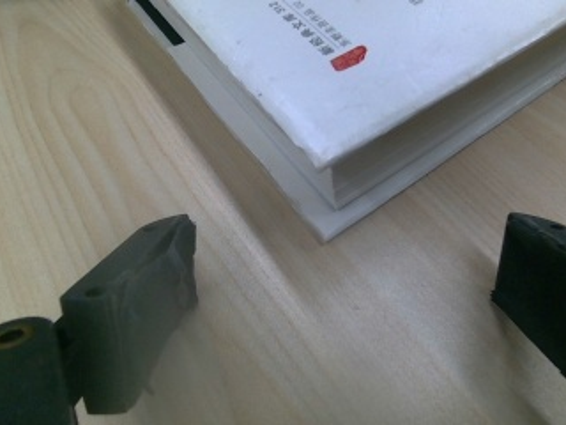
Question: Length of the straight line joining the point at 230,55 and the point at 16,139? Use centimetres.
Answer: About 9.2 centimetres

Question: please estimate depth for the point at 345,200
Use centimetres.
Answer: About 11.1 centimetres

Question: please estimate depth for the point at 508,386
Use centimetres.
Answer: About 8.8 centimetres

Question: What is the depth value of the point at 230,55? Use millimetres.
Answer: About 89 millimetres

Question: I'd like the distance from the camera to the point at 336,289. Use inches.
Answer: About 4.1 inches

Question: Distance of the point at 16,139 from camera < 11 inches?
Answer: Yep

